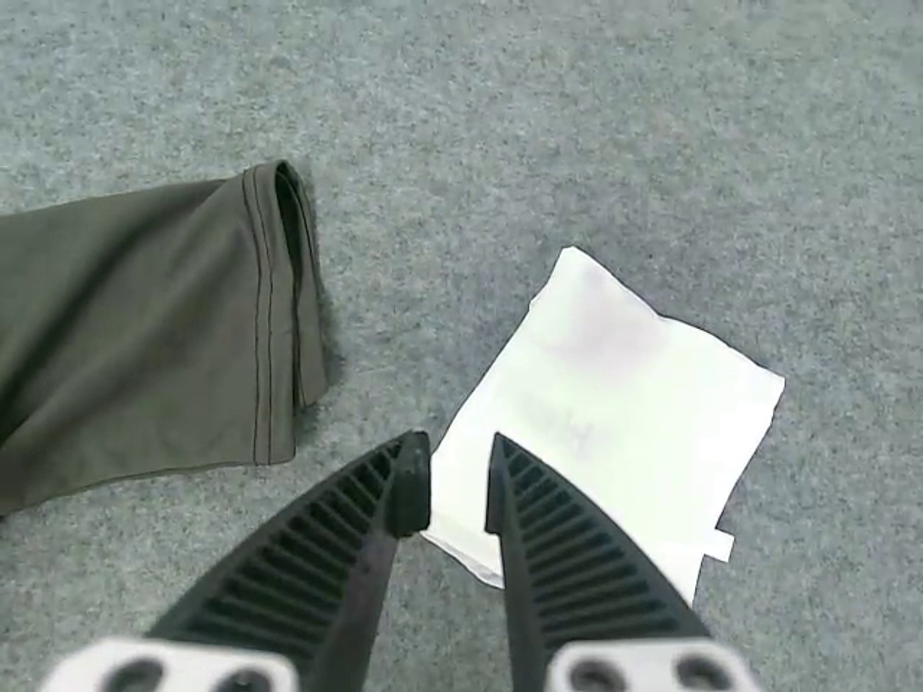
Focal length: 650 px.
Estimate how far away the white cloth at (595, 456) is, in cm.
33.0
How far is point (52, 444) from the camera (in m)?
0.297
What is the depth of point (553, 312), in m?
0.346
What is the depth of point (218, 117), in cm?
36.2
